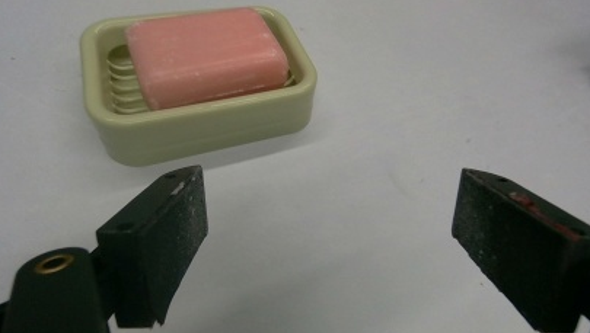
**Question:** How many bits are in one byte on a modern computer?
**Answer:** There are eight bits in one byte.

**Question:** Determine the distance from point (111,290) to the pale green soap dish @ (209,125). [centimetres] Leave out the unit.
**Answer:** 11.2

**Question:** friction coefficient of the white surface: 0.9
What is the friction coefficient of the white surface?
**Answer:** The friction coefficient of the white surface is 0.9.

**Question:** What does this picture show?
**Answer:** It shows a pink bar of soap in a pale green dish on a white surface, with dark gripper fingers in the foreground.

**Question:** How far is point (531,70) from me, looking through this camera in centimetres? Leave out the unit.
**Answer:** 27.7

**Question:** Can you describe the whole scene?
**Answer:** A pale green, ribbed dish holding a pink bar of soap sits on a plain white surface toward the upper left. Two dark gripper fingers reach in from the lower left and lower right, with empty space between them.

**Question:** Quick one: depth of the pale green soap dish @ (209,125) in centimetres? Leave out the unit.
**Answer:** 16.7

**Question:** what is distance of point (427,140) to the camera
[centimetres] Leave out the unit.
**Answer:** 21.3

